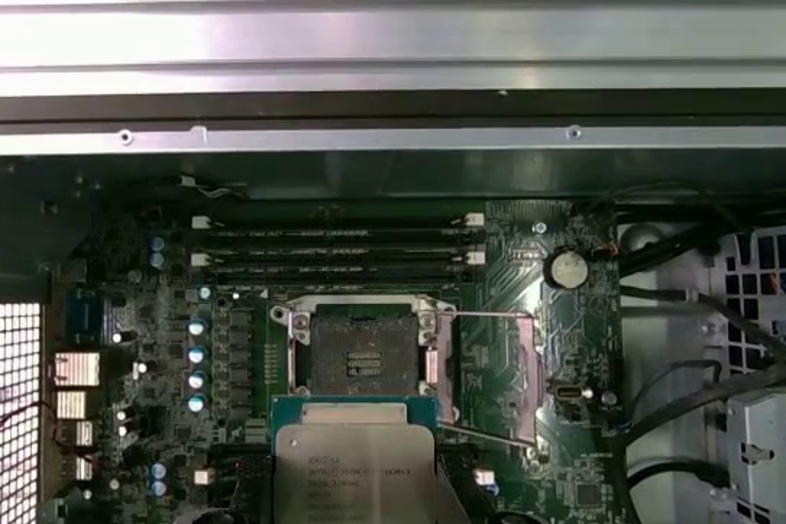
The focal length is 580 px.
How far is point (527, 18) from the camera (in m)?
0.344
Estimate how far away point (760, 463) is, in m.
0.232
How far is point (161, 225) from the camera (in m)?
0.326
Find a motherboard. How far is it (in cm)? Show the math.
Location: (204, 311)
Edges: (56, 366), (620, 371)
Size in pixels = sqrt((620 - 56)^2 + (371 - 366)^2) = 564 px
Physical size ≈ 30.0 cm
Distance = focal length * physical size / size in pixels = 580 * 30.0 / 564 = 30.9 cm
